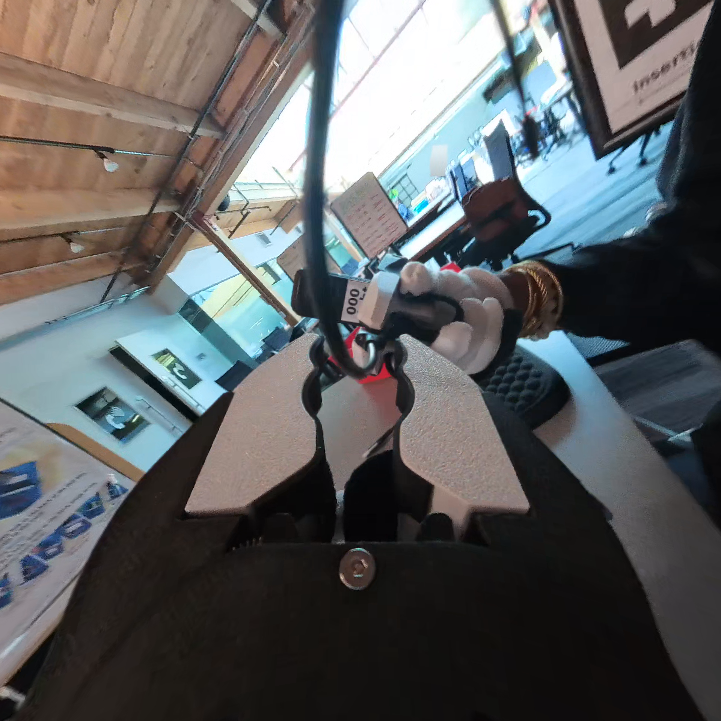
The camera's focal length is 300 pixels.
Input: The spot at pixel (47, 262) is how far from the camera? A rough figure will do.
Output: Approximately 3.8 m
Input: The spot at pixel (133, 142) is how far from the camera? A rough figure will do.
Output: Approximately 3.3 m
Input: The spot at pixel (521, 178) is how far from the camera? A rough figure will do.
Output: Approximately 4.8 m
